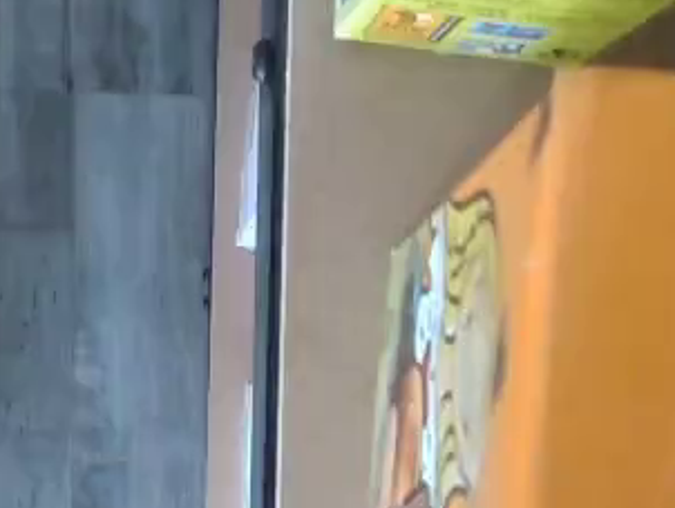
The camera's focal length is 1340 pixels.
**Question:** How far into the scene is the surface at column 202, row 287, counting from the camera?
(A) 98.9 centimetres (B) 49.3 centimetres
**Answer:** A

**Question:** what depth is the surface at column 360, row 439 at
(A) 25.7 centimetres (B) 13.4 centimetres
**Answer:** A

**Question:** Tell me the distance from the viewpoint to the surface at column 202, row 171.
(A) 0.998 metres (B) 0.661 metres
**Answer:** A

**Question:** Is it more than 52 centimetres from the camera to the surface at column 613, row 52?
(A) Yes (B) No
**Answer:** B

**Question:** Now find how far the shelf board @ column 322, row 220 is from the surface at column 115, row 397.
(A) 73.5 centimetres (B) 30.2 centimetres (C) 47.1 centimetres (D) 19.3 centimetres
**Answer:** A

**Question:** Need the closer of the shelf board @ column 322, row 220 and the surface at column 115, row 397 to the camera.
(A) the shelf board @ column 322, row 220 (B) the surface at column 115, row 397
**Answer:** A

